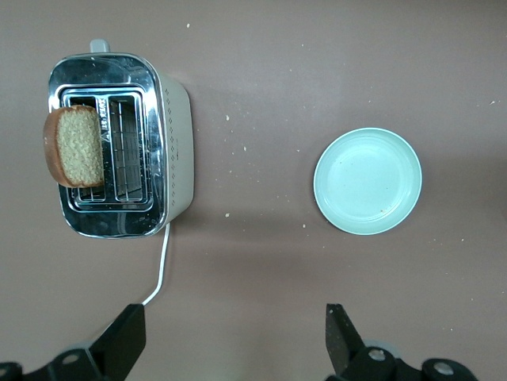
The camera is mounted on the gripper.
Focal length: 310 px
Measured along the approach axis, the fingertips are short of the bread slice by 8.8 in.
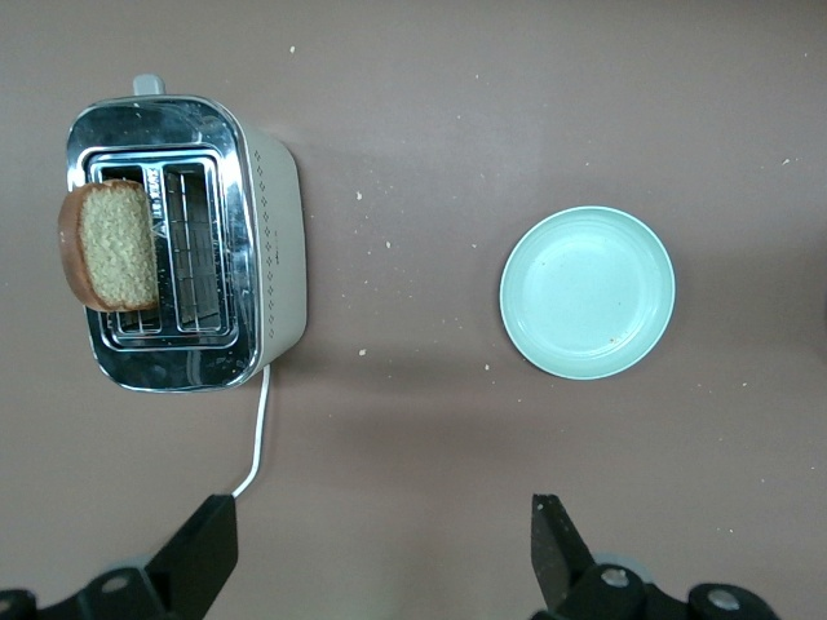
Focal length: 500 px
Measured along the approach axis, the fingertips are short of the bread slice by 9.1 in.
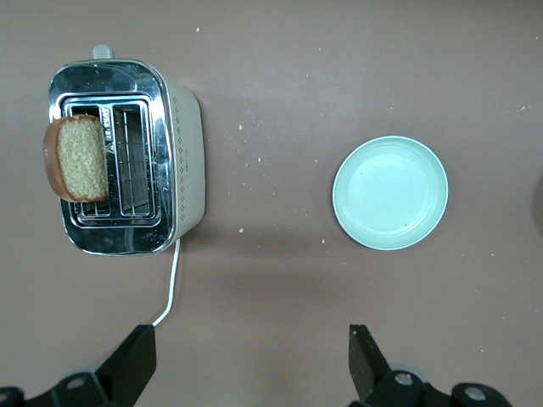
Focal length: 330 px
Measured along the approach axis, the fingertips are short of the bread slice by 8.9 in.
